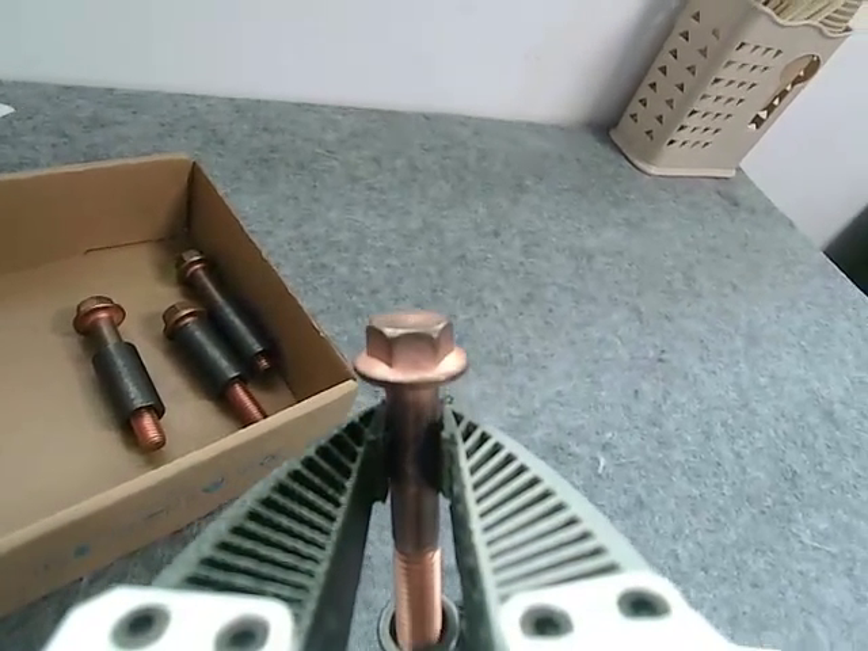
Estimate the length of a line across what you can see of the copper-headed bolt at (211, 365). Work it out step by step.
Physical size ≈ 1.6 cm
Endpoints: (199, 374), (231, 352)
Size in the image = sqrt((231 - 199)^2 + (374 - 352)^2) = 39 px
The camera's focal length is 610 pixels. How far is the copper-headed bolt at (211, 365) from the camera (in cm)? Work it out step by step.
Distance = focal length * physical size / size in the image = 610 * 1.6 / 39 = 25.0 cm
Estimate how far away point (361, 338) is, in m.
0.326
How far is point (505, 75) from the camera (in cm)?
49.7
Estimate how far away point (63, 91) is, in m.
0.370
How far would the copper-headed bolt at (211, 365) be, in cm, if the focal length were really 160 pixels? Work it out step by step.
Distance = focal length * physical size / size in the image = 160 * 1.6 / 39 = 6.6 cm
